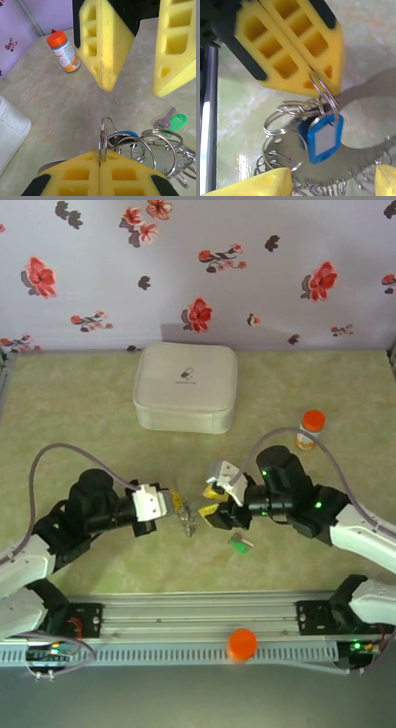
Q1. How far back from the lens is the spot at pixel (x=290, y=177) (centimeters)?
A1. ~9.5 cm.

Q2. Find the distance between the spot at pixel (x=280, y=170) and the camera. Measure in centimeters.
A2. ~8.9 cm.

Q3. How much greater is the camera distance to the spot at pixel (x=222, y=119) than to the blue-tagged key located at (x=322, y=137) (centimeters)?
A3. ~19.9 cm.

Q4. Is the separation between the spot at pixel (x=200, y=166) and the camera under 70 cm?
A4. Yes.

